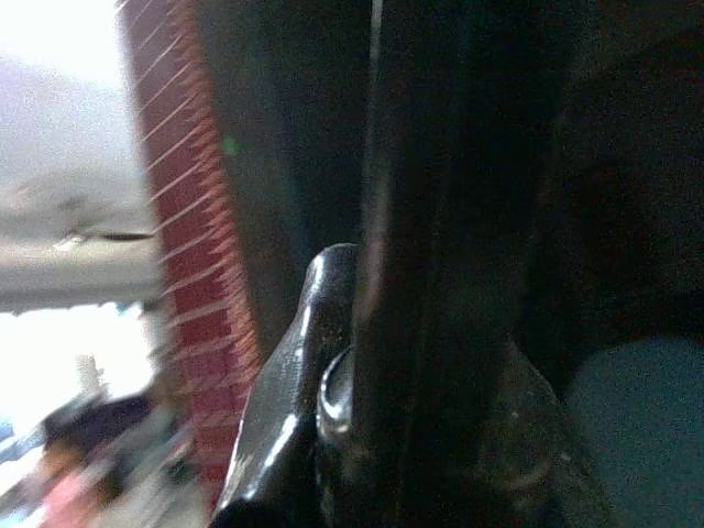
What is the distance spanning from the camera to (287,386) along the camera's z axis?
62 millimetres

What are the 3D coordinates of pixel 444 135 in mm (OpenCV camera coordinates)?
(11, -15, 52)

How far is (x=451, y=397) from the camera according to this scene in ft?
0.188

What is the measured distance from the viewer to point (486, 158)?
5.2cm

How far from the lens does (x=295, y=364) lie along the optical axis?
0.065m

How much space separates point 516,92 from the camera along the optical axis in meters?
0.051

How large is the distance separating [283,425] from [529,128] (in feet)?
0.159

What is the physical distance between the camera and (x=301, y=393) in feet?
0.199

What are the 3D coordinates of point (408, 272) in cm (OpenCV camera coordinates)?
(0.7, 0.1, 5.5)

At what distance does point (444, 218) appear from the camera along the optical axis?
0.177 feet

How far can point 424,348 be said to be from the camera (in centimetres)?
5.6

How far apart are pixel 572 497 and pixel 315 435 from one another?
0.117 feet

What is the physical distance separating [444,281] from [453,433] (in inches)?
0.82

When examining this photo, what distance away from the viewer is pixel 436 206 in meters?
0.054

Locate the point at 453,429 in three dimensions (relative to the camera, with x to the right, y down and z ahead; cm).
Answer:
(1.3, 2.2, 5.8)
